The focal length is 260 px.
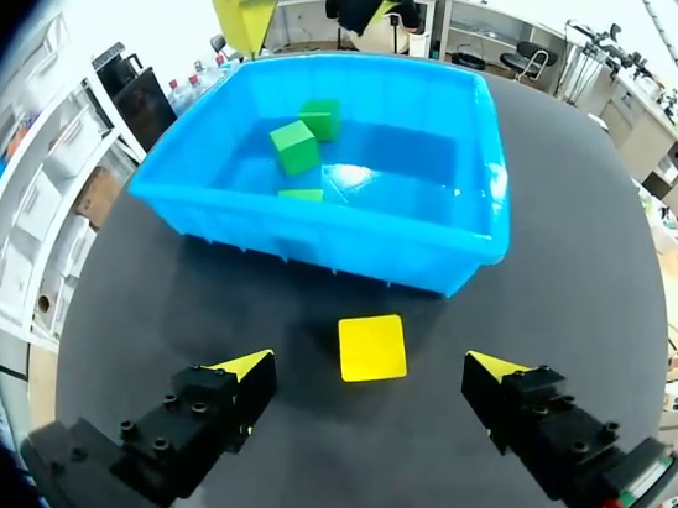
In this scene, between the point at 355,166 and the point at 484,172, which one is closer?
the point at 484,172

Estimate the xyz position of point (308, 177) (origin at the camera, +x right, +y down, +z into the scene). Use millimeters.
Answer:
(-25, -62, 204)

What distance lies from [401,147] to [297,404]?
0.212 meters

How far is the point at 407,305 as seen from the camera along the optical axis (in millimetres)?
153

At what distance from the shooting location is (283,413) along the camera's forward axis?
0.132 metres

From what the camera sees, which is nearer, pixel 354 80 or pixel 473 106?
pixel 473 106

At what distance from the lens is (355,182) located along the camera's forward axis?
0.196 metres

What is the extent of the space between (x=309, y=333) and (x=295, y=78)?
0.726 feet

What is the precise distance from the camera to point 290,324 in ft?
0.516

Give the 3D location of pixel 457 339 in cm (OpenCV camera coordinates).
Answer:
(7.1, 5.2, 14.0)

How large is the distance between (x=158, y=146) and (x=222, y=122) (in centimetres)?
6.8

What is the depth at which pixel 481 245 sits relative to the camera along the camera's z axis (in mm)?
87

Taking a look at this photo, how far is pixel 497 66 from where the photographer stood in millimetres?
1646

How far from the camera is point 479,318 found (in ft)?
0.470

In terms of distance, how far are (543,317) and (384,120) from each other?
21.4 cm

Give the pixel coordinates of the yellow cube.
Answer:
(373, 347)

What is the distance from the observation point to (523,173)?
0.631 feet

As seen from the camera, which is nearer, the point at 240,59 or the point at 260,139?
the point at 260,139
